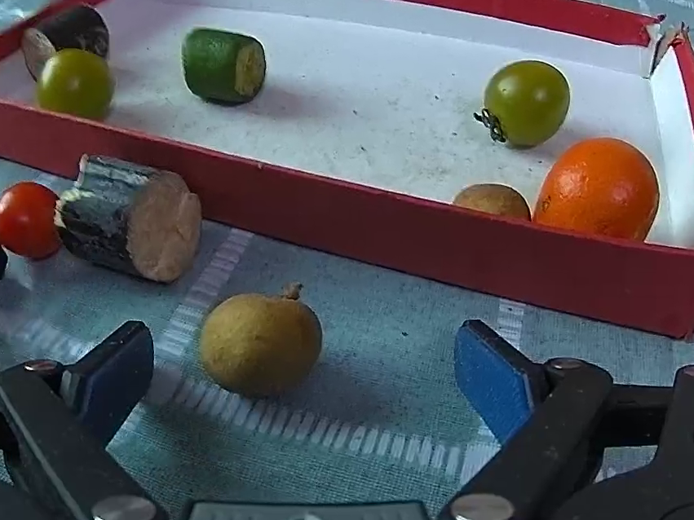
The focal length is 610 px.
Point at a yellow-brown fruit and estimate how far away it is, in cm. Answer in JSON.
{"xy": [259, 341], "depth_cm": 14.1}
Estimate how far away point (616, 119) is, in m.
0.256
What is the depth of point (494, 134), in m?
0.239
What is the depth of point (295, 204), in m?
0.182
